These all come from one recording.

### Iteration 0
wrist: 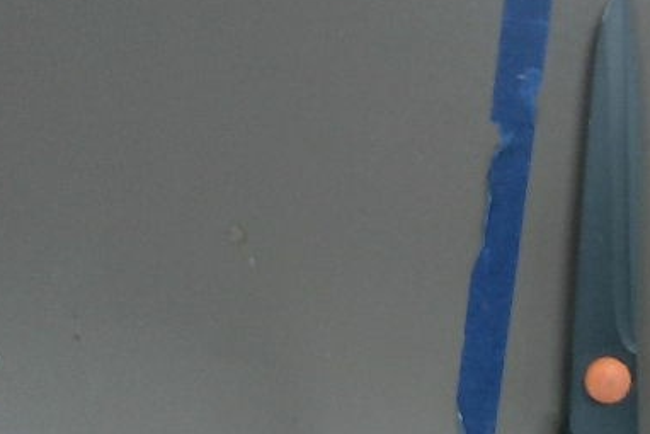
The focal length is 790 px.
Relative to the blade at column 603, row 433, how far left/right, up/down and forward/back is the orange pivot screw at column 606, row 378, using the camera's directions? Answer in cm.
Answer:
right by 0.0 cm, up by 1.2 cm and back by 0.3 cm

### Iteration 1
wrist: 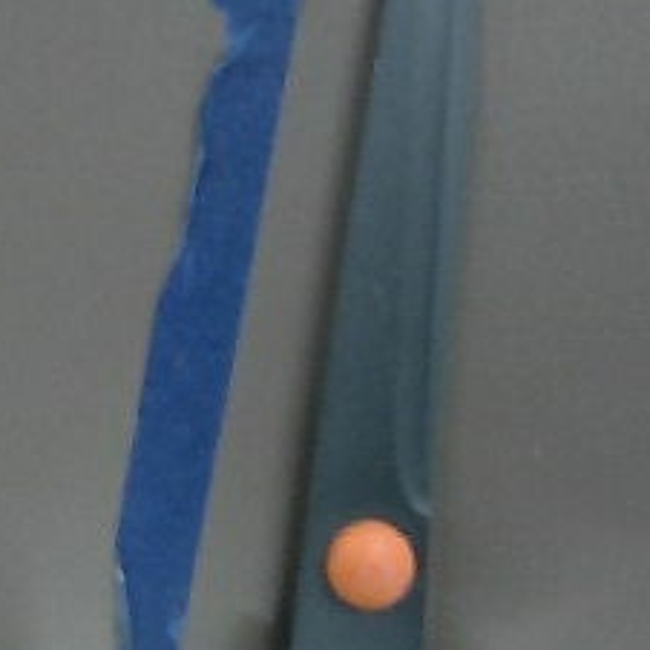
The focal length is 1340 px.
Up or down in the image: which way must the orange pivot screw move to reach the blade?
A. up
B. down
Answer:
A

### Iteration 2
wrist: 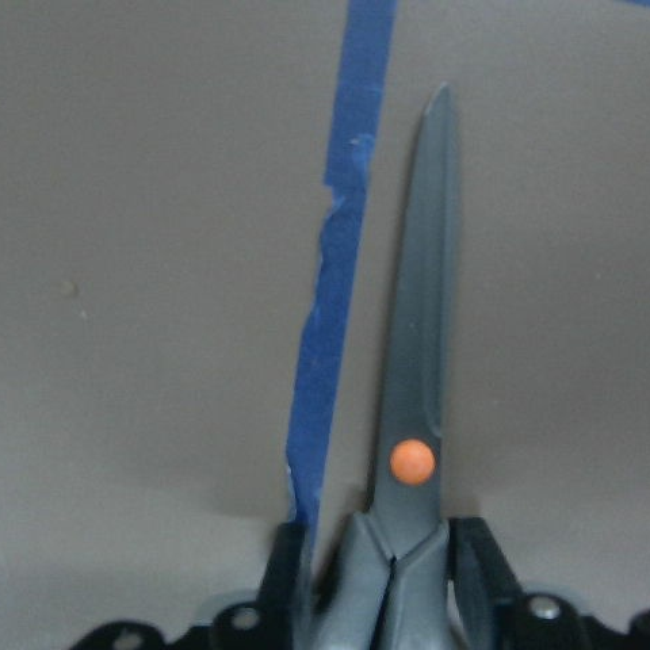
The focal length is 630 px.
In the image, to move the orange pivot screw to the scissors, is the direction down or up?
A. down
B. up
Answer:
A
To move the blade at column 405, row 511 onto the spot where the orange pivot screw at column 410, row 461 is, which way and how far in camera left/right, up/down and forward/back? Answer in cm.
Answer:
right by 0.1 cm, up by 1.2 cm and back by 0.2 cm
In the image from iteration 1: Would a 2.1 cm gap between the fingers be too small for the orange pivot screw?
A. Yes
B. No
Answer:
B
